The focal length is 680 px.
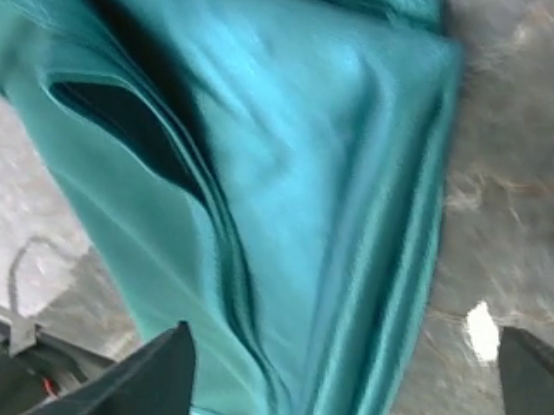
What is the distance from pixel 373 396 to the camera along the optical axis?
0.196 meters

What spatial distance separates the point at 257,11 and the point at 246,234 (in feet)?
0.258

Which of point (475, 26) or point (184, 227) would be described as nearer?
point (475, 26)

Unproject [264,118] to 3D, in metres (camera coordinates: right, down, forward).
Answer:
(-0.003, -0.021, 0.168)

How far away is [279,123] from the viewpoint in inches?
6.49

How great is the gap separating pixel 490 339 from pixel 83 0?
13.7 centimetres

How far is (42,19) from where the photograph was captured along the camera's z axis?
180 mm

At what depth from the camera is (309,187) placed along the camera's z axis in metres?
0.173

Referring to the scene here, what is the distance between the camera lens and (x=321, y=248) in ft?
0.606

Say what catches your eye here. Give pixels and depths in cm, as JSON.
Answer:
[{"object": "napkin", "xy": [236, 128], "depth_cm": 17.8}]

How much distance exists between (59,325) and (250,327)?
291mm

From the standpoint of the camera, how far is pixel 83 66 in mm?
180

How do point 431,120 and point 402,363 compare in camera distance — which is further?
point 402,363

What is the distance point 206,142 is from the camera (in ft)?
0.624

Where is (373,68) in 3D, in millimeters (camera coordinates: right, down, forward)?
(19, -27, 135)

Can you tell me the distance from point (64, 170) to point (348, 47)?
0.463 ft

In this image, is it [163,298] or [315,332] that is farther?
[163,298]

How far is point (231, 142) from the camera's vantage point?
0.601 feet
